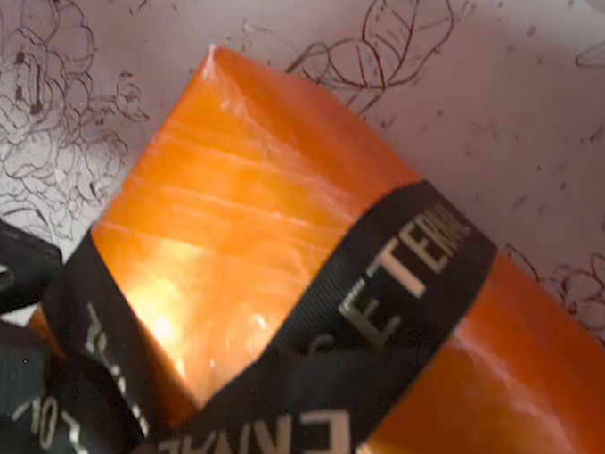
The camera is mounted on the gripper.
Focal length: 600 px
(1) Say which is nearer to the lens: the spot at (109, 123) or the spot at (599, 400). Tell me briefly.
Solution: The spot at (599, 400) is in front.
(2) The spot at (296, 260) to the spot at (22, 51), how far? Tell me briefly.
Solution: Around 22.9 centimeters.
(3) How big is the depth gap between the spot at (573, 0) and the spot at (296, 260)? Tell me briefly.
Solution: The gap is 5.4 centimeters.
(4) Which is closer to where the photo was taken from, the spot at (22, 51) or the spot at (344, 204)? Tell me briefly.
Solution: The spot at (344, 204), it seems.
